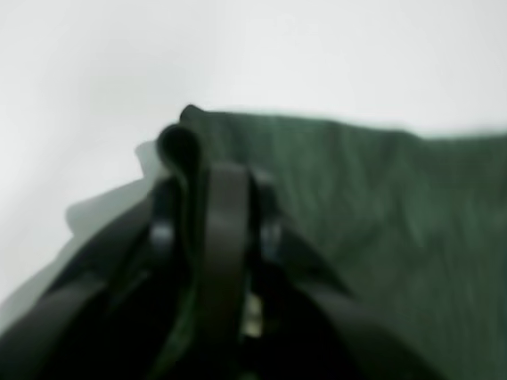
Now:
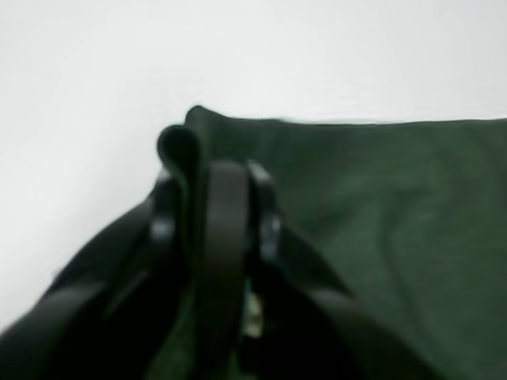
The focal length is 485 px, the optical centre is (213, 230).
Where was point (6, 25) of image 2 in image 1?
out of view
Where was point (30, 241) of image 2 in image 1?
[52, 231]
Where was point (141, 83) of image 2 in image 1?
out of view
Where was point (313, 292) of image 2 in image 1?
on the gripper
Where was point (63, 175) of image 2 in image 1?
[110, 126]
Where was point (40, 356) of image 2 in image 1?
on the gripper
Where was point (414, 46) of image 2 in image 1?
out of view
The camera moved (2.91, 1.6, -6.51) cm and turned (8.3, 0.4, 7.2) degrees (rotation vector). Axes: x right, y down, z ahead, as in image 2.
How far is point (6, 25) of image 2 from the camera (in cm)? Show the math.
Same point in image 1: out of view, so can't triangulate
Depth ~ 19.6 cm
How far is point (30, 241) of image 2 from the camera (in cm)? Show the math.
Same point in image 1: (52, 231)
Lens distortion: small
Without the rotation = (52, 231) rotated by (-8.3, -0.4, -7.2) degrees = (52, 323)
Shift in y = 323 - 241 = 82 px
Pixels from centre = 323 - 230 = 93 px
Depth = (focal length * move down - pixels from centre * move ahead) / shift = (485 * 1.6 - 93 * (-6.51)) / 82 = (776 - (-605.43)) / 82 = 1381.43 / 82 = 16.8 cm
